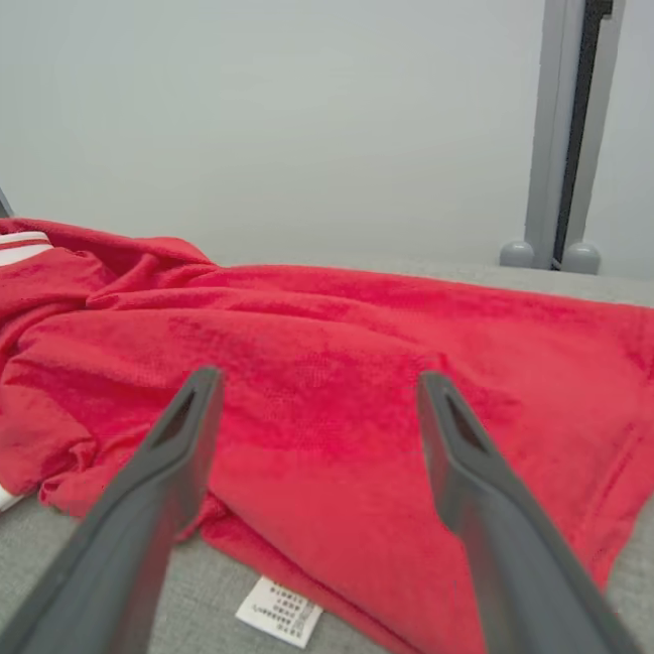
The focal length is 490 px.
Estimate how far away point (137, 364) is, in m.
0.228
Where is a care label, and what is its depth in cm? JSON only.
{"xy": [275, 611], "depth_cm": 15.6}
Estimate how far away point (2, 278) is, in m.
0.254
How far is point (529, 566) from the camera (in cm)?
6.6
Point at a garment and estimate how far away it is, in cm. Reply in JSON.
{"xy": [47, 325], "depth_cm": 24.3}
